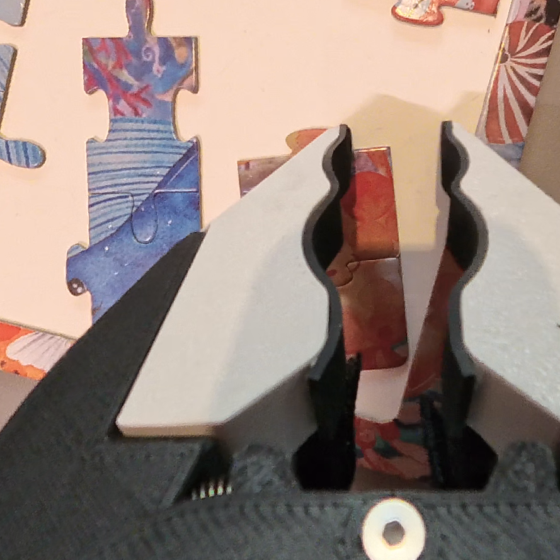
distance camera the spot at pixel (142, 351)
81 mm
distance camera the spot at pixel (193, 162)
161 mm
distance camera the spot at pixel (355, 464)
171 mm
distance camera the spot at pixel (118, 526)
64 mm
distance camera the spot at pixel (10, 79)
168 mm
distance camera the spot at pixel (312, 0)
141 mm
